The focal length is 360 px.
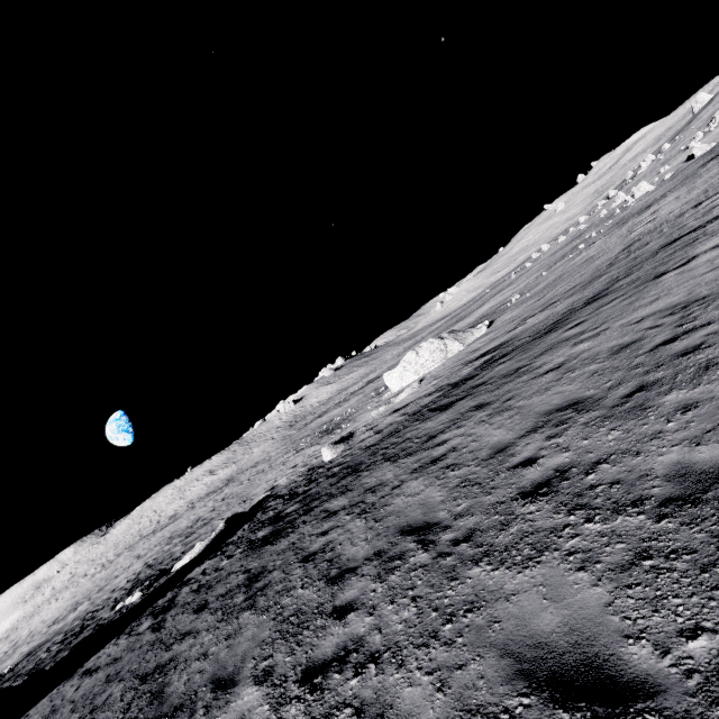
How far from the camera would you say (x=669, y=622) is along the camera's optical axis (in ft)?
9.50

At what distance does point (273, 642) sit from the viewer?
6234 mm

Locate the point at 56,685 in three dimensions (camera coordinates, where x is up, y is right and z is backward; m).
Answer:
(-10.43, -9.68, -11.49)

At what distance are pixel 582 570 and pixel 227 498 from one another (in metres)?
41.4

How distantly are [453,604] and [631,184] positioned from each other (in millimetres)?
76852

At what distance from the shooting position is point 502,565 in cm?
461

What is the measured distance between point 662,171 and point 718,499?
62.7 metres

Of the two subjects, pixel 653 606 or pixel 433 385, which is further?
pixel 433 385

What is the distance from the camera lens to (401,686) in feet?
12.6

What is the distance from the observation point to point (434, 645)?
4.09 meters

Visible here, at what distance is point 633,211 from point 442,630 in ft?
138

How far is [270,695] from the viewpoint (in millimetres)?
4988

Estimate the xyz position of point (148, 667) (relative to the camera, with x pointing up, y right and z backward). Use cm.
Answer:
(-718, -490, -837)

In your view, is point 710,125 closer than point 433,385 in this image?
No

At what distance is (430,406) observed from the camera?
16.7 m

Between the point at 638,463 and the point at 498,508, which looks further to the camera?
the point at 498,508

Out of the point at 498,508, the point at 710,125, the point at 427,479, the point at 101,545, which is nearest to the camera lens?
the point at 498,508

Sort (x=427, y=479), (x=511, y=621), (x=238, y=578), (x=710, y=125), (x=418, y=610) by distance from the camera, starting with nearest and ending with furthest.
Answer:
(x=511, y=621) < (x=418, y=610) < (x=427, y=479) < (x=238, y=578) < (x=710, y=125)

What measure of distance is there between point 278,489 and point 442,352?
1566 centimetres

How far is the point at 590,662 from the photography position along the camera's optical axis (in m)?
2.98

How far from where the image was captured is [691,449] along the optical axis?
4.43 meters

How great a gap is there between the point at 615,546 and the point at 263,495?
2477 cm

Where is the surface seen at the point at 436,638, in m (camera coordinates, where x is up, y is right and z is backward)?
(-3.23, 0.89, -4.16)
